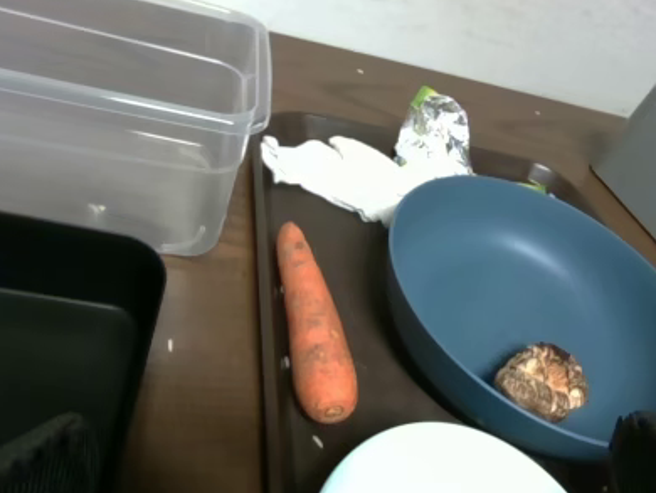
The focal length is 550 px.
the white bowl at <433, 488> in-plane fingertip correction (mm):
32 to the right, 116 down
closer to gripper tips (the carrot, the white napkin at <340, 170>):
carrot
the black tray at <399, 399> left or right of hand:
right
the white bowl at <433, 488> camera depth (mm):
224
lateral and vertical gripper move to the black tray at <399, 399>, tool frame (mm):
22 to the right, 122 down
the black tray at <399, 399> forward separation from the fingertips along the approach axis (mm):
147
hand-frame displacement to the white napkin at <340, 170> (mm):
12 to the left, 50 down, 303 forward
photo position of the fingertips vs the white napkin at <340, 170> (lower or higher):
lower
